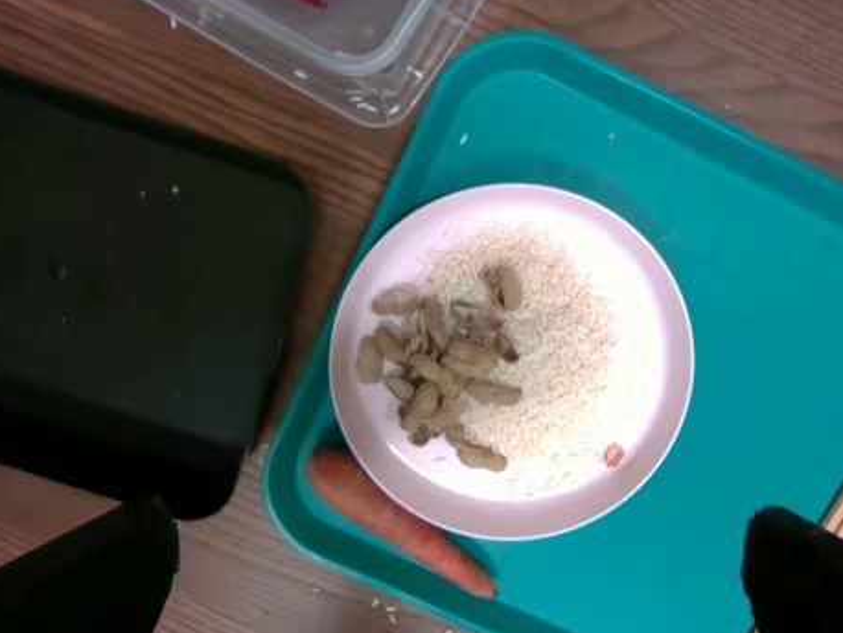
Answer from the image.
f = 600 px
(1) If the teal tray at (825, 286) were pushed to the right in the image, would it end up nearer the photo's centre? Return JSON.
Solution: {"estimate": "no"}
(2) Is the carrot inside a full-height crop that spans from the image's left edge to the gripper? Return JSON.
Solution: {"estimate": "yes"}
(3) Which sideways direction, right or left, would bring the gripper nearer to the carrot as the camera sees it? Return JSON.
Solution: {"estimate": "left"}
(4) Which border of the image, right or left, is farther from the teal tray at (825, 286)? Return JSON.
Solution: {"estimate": "left"}
